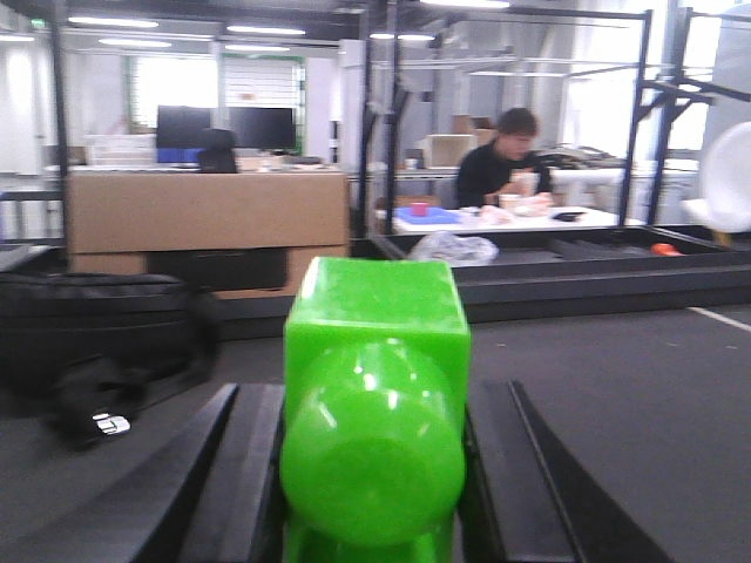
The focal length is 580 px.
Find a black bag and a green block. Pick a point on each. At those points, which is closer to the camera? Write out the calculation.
Black bag: at (101, 340), depth ≈ 77.3 cm
Green block: at (376, 386), depth ≈ 8.8 cm
Comparison: 8.8 < 77.3
Closer: green block
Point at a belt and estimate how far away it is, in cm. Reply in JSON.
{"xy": [634, 386], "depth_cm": 83.5}
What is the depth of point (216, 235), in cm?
94.0
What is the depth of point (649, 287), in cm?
112.6
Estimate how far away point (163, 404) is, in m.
0.76
